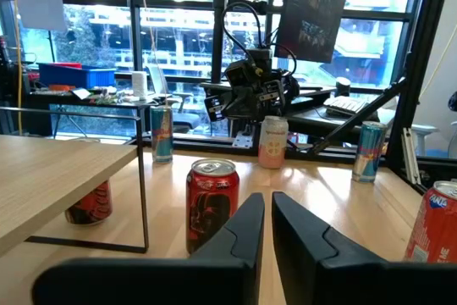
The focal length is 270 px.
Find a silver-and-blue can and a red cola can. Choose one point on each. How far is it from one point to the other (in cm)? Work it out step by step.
Silver-and-blue can: pixel (374, 130), depth ≈ 59.8 cm
Red cola can: pixel (90, 211), depth ≈ 39.8 cm
Difference in the image plane ≈ 53.2 cm
Depth difference = 59.8 - 39.8 = 20.0 cm
Distance = √(difference in the image plane² + depth difference²) = √(53.2² + 20.0²) = 56.8 cm
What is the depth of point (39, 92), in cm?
204.5
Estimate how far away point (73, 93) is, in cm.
206.0
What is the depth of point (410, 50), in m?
0.670
